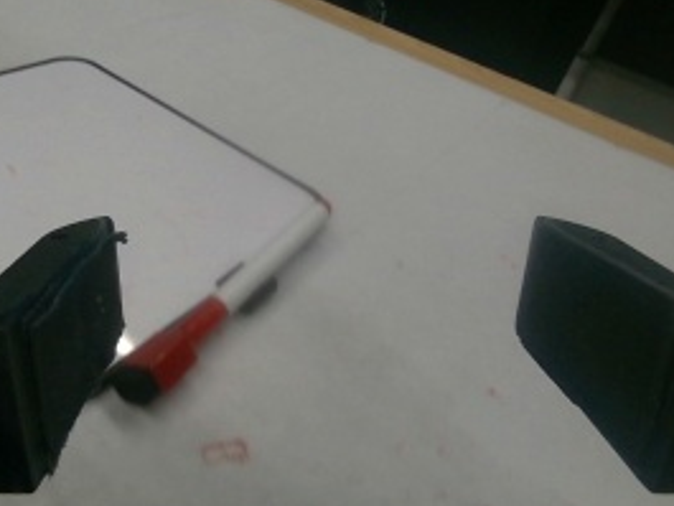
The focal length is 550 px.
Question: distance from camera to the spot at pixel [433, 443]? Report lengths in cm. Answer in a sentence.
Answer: The distance from the camera to the spot at pixel [433, 443] is 19.0 centimetres.

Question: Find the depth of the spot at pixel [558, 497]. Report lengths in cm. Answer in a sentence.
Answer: The range from the camera to the spot at pixel [558, 497] is 18.7 centimetres.

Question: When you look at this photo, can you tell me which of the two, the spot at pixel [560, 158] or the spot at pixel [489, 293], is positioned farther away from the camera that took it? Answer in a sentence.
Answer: Comparing how far the spot at pixel [560, 158] and the spot at pixel [489, 293] are from the camera, the farther is the spot at pixel [560, 158].

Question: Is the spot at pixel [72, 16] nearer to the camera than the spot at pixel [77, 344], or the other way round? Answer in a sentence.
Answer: From the camera's viewpoint, the closer of the spot at pixel [77, 344] and the spot at pixel [72, 16] is the spot at pixel [77, 344].

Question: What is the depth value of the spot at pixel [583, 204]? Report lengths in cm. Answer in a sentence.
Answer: The camera is separated from the spot at pixel [583, 204] by 32.8 centimetres.

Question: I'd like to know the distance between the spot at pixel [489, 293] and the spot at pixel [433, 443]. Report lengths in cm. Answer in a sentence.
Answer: Between the spot at pixel [489, 293] and the spot at pixel [433, 443], the distance is 8.5 centimetres.

